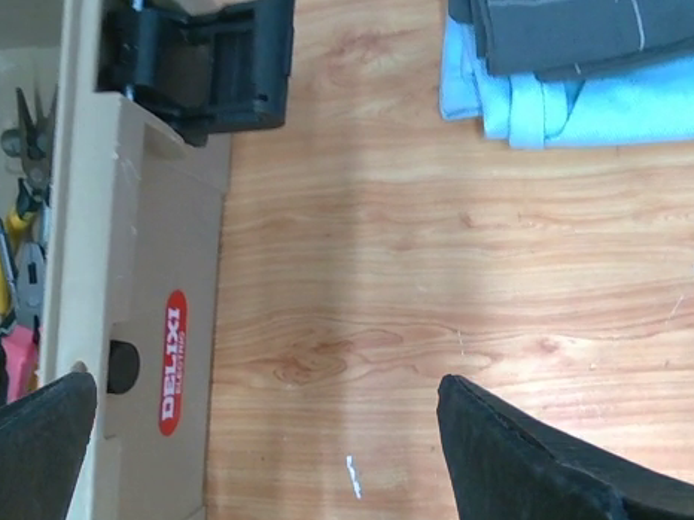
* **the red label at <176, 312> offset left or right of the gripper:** left: 5.5 cm
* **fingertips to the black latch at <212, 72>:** 14.9 cm
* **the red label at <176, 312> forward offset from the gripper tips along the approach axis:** 12.3 cm
